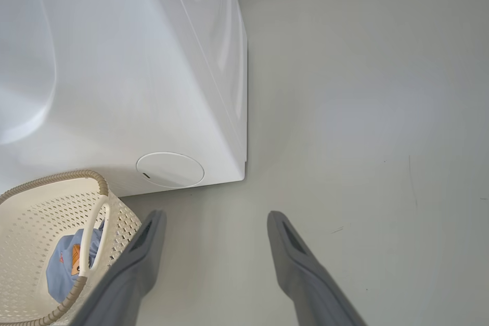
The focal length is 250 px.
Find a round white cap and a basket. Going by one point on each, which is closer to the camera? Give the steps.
Round white cap: at (169, 169), depth ≈ 41.6 cm
Basket: at (10, 248), depth ≈ 47.6 cm
Depths: 41.6 < 47.6
Closer: round white cap
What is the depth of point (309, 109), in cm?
47.0
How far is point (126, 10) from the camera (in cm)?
20.4
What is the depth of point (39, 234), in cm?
51.9
